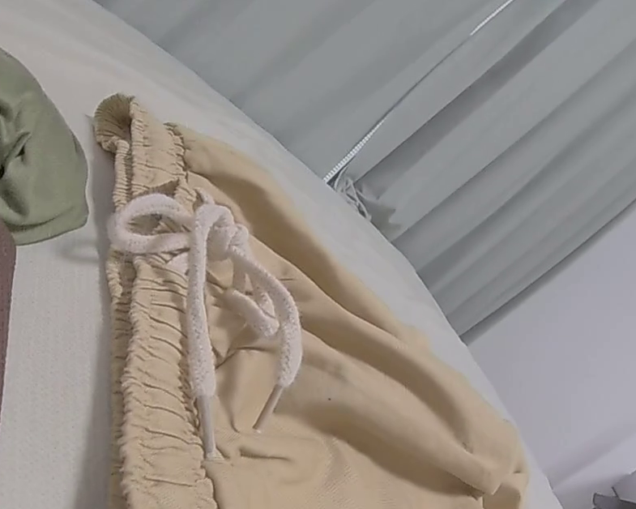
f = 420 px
**Estimate the camera's range to the spot at (406, 241).**
Approx. 1.75m

**Estimate the camera's range to the spot at (55, 474).**
Approx. 0.08m

**Estimate the camera's range to the spot at (403, 58).**
Approx. 1.25m

**Estimate the camera's range to the spot at (580, 331).**
Approx. 2.04m

